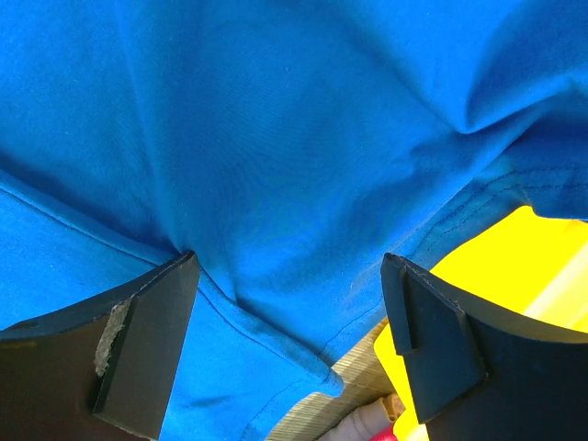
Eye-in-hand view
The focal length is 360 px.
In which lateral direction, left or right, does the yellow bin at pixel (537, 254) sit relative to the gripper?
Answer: right
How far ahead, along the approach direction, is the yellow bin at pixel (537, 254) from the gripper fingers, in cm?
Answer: 0.5 centimetres
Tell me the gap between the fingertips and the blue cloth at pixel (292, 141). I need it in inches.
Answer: 1.9 inches
